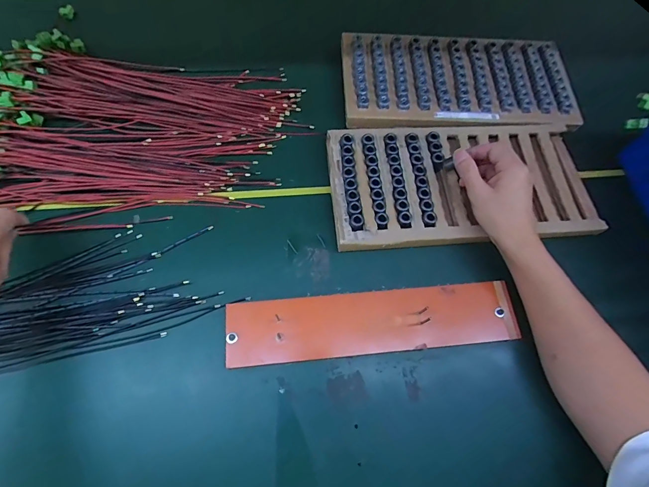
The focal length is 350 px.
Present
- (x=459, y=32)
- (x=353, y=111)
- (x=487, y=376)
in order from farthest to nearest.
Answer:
(x=459, y=32) → (x=353, y=111) → (x=487, y=376)

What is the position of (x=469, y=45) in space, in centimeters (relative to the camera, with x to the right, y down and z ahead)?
(23.9, -32.7, 57.9)

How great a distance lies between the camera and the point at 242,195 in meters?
0.476

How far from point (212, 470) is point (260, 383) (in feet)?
0.310

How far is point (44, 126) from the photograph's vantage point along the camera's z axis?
0.485 m

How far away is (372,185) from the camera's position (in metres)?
0.464

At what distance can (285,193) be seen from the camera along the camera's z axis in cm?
48.5

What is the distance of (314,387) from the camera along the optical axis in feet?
1.289

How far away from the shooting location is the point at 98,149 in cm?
46.8

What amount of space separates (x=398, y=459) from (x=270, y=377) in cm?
16.5

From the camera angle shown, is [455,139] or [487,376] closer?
[487,376]

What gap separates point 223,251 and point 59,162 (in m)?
0.245

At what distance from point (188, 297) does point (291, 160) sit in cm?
23.4

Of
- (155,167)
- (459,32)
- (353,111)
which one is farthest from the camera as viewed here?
(459,32)

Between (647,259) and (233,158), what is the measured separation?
57.4 cm

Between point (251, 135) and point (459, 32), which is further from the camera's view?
point (459, 32)

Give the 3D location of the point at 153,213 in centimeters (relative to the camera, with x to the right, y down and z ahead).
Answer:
(-22.4, -3.9, 45.9)

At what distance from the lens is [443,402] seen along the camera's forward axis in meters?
0.405

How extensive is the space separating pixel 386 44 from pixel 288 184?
295 mm

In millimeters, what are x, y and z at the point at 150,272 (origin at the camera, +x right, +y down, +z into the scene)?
(-213, 36, 429)

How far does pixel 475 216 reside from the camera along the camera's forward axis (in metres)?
0.440

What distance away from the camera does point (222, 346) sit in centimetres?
40.3
